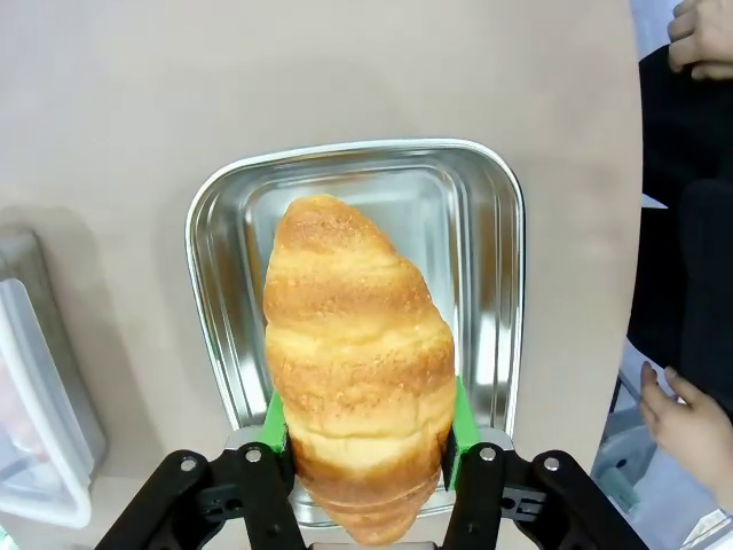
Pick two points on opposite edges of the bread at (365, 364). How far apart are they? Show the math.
Real size ≈ 5.1 cm
Endpoints: (276, 389), (453, 341)
Size in the image = √((453 - 276)² + (389 - 341)²) = 183 px
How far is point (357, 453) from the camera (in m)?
0.101
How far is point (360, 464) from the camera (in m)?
0.102
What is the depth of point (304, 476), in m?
0.109
